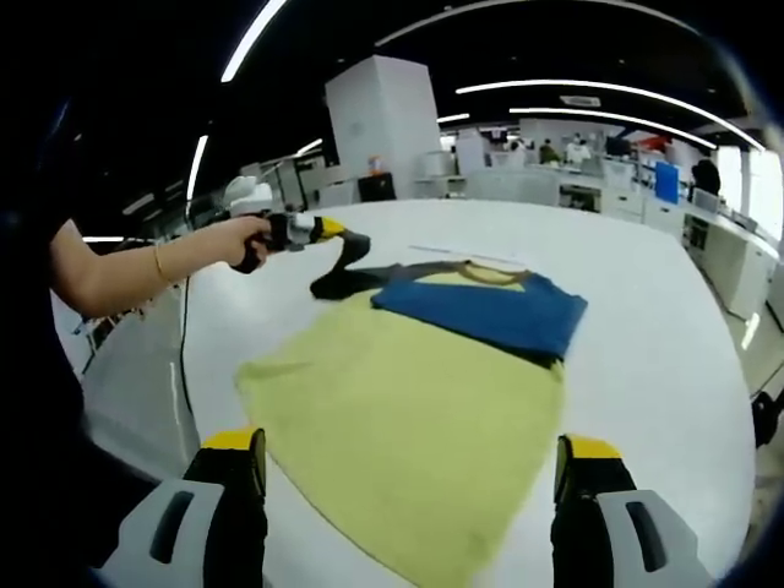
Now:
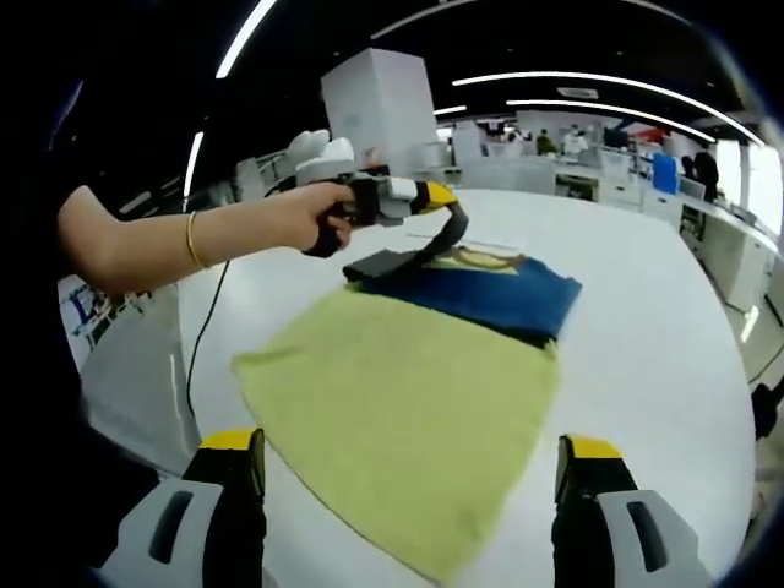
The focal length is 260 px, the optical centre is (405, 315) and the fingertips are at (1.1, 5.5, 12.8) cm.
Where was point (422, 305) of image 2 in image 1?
[426, 321]
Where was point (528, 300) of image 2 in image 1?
[534, 318]
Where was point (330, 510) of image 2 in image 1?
[333, 526]
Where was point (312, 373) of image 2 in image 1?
[316, 388]
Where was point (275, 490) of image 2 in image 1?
[276, 503]
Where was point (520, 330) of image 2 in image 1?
[525, 349]
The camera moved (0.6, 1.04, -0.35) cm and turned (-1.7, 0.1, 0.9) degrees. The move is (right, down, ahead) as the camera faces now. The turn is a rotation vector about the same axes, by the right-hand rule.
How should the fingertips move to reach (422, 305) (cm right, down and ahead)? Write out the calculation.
Same point in image 1: (426, 321)
Lens distortion: small
Corrected for the turn = (426, 321) rotated by (1.7, -0.1, -0.9) degrees = (426, 313)
Parallax in y = 313 − 305 = 8 px, too small to triangulate
Depth by eye ≈ 35.0 cm
Right of the camera = (x − centre x) × depth ÷ focal length = (422 − 405) × 35.0 ÷ 260 = 2.3 cm
Down from the camera = (y − centre y) × depth ÷ focal length = (305 − 315) × 35.0 ÷ 260 = -1.3 cm
Offset = (right, down, depth) − fingertips = (2.3, -1.3, 35.0) − (1.1, 5.5, 12.8) = (1.2, -6.8, 22.2) cm
Would the fingertips close on that exact spot? no
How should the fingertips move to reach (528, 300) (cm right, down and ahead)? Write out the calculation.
Same point in image 1: (534, 318)
Lens distortion: small
Corrected for the turn = (534, 318) rotated by (1.7, -0.1, -0.9) degrees = (533, 308)
Parallax in y = 308 − 300 = 8 px, too small to triangulate
Depth by eye ≈ 30.4 cm
Right of the camera ≈ 15.7 cm
Down from the camera ≈ -1.9 cm
Offset = (right, down, depth) − fingertips = (15.7, -1.9, 30.4) − (1.1, 5.5, 12.8) = (14.6, -7.4, 17.6) cm
Would the fingertips close on that exact spot? no
